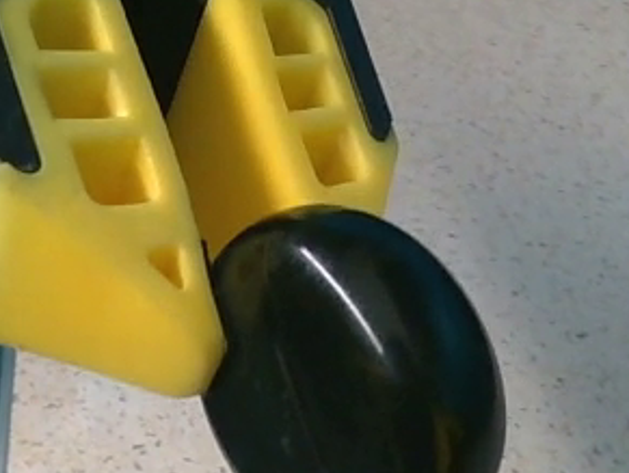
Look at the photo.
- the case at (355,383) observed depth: 99 mm.
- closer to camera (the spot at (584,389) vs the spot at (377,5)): The spot at (584,389).
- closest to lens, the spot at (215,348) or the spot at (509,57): The spot at (215,348).
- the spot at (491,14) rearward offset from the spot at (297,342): 536 mm.
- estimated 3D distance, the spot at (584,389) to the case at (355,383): 335 mm.
